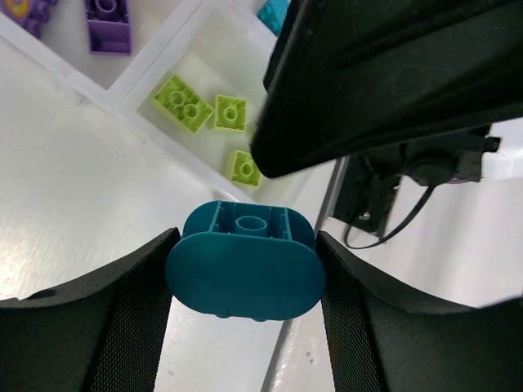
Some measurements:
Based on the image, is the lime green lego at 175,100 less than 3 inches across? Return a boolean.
True
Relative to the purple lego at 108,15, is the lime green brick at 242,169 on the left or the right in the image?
right
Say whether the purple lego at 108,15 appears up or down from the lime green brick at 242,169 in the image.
up
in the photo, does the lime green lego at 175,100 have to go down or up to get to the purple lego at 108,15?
up
